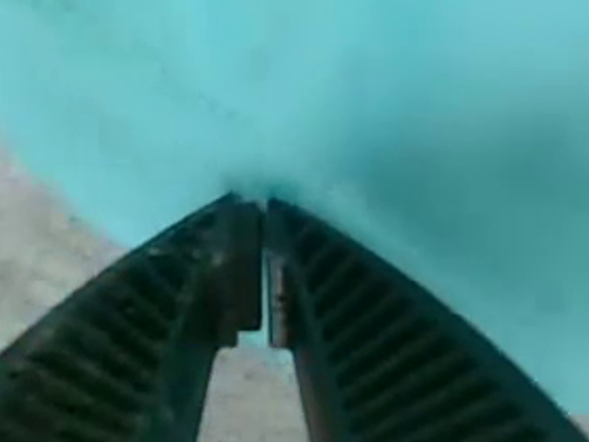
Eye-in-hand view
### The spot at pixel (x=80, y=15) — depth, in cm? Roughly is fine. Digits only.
11

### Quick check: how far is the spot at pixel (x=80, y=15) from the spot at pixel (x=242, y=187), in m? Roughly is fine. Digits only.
0.03

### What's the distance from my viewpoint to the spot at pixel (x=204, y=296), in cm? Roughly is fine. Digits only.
11

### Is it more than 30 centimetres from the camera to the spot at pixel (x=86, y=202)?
No.

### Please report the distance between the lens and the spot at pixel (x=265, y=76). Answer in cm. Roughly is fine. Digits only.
12

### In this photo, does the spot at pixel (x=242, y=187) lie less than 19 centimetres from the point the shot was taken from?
Yes.

